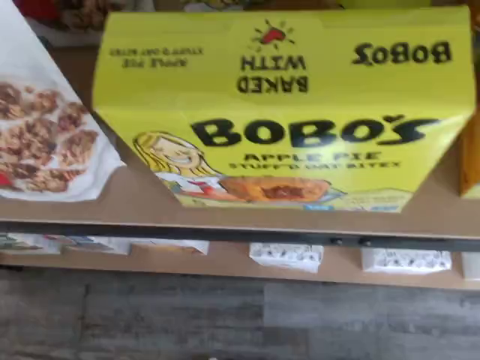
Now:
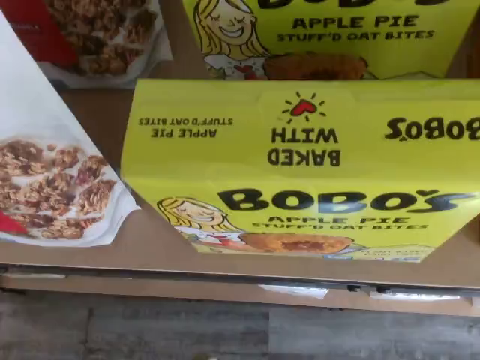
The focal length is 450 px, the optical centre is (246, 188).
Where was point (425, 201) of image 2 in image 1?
[393, 129]
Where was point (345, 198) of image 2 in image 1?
[315, 127]
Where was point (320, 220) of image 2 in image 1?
[295, 157]
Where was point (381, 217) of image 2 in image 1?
[353, 151]
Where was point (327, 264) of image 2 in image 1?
[309, 215]
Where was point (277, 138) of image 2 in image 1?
[247, 66]
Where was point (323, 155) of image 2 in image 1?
[291, 82]
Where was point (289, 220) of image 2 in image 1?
[264, 158]
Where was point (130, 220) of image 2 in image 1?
[116, 176]
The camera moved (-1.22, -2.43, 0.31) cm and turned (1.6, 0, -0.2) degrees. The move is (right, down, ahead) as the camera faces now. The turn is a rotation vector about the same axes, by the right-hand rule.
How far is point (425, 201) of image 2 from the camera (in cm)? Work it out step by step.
In image 1: (393, 129)
Lens distortion: small
Corrected for the turn = (393, 129) rotated by (-1.6, 0, 0.2) degrees = (393, 142)
Parallax in y = 142 - 201 = -59 px
Pixels from centre = 142 - 188 = -46 px
Depth = (focal length * move down - pixels from centre * move ahead) / parallax = (450 * (-2.43) - (-46) * 0.31) / (-59) = (-1093.5 - (-14.26)) / (-59) = -1079.24 / (-59) = 18.3 cm
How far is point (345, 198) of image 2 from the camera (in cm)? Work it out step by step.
In image 1: (315, 127)
Lens distortion: small
Corrected for the turn = (315, 127) rotated by (-1.6, 0, 0.2) degrees = (315, 140)
Parallax in y = 140 - 198 = -58 px
Pixels from centre = 140 - 188 = -48 px
Depth = (focal length * move down - pixels from centre * move ahead) / parallax = (450 * (-2.43) - (-48) * 0.31) / (-58) = (-1093.5 - (-14.88)) / (-58) = -1078.62 / (-58) = 18.6 cm
